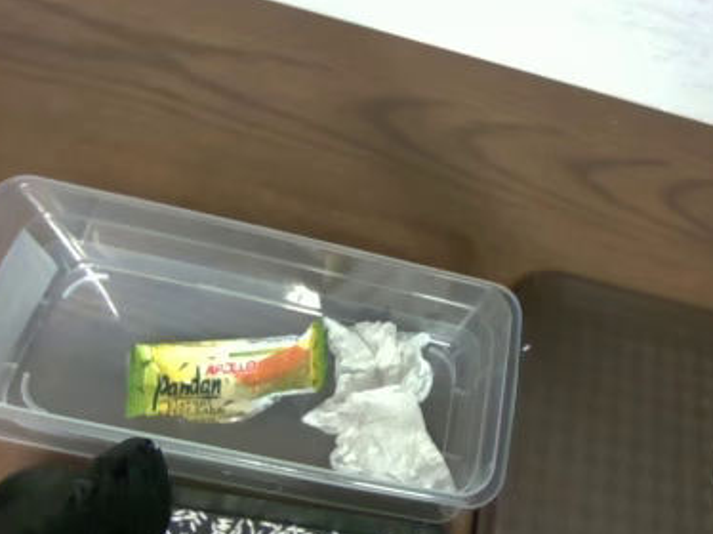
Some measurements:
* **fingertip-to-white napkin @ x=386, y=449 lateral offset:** Left by 0.03 m
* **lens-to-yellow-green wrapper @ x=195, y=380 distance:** 0.41 m
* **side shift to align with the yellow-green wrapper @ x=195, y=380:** Left by 0.16 m
